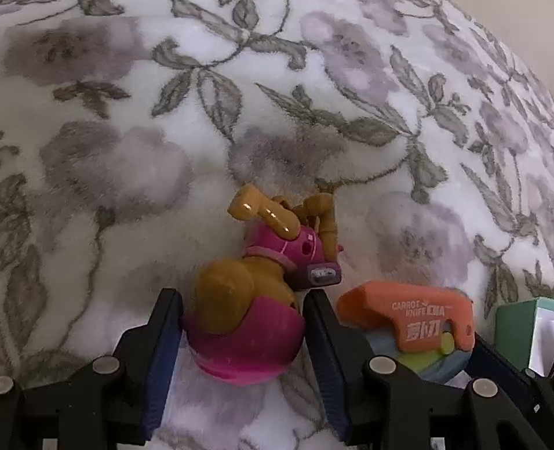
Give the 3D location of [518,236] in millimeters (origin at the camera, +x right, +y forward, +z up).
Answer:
(170, 208, -10)

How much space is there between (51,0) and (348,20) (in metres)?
0.192

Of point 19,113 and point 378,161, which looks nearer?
point 19,113

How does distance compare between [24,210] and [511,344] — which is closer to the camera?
[24,210]

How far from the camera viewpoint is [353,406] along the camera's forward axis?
0.073m

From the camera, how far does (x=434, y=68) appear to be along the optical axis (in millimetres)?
229

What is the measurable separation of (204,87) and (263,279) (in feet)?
0.326

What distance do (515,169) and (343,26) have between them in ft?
0.552

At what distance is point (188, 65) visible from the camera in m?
0.157

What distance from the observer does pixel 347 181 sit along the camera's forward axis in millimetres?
169

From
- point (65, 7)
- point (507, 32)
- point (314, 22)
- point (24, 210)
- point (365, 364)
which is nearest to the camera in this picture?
point (365, 364)

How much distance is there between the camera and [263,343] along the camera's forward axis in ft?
0.317

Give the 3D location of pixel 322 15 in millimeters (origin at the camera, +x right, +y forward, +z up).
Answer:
(33, 204, 137)

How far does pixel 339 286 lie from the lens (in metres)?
0.152

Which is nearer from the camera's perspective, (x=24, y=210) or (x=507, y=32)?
(x=24, y=210)

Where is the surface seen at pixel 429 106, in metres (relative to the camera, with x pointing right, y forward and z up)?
(0.101, 0.209, 0.075)

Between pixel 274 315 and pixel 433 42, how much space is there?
10.21 inches

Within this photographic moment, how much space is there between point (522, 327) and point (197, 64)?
8.74 inches

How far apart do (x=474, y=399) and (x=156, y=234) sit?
0.391 feet

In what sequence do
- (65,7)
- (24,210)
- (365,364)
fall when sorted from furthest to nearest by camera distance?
(65,7), (24,210), (365,364)

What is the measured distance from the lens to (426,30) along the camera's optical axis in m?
0.246

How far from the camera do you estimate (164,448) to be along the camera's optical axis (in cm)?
10.9

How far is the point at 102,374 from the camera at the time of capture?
72 millimetres
